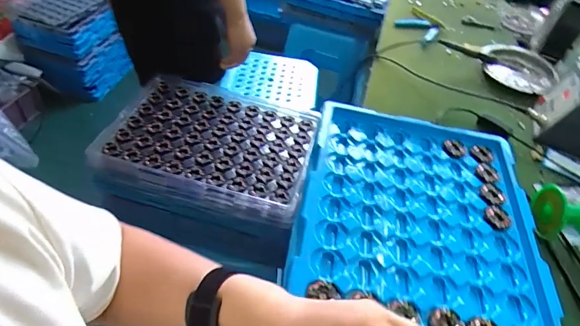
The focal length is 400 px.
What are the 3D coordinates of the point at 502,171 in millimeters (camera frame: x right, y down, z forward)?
(285, 11, 536)

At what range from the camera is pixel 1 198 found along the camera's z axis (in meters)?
0.232

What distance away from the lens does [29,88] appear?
63.29 inches

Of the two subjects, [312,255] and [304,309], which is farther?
[312,255]

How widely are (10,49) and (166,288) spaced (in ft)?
5.575

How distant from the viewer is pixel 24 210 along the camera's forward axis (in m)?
0.240

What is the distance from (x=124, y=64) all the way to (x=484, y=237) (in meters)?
1.770

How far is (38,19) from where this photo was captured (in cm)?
157.4

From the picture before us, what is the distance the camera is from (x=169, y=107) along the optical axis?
80.7cm

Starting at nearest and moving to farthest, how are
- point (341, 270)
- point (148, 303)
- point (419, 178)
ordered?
point (148, 303), point (341, 270), point (419, 178)

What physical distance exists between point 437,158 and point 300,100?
0.737 m

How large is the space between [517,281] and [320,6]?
4.066 ft

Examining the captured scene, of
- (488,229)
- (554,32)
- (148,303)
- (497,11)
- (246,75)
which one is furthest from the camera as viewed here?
(246,75)

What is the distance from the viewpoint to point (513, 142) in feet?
2.176

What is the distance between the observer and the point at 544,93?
729 millimetres

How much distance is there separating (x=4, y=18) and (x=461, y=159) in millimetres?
1975

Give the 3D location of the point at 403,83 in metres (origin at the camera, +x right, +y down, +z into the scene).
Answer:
(0.214, -0.150, 0.751)

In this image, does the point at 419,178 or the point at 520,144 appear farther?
the point at 520,144

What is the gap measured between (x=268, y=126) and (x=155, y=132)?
0.705 feet

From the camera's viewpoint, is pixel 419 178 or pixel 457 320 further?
pixel 419 178

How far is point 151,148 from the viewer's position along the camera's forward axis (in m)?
0.716

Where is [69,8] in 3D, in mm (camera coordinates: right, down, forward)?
(-905, -635, 1635)

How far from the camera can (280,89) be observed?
124.7 cm
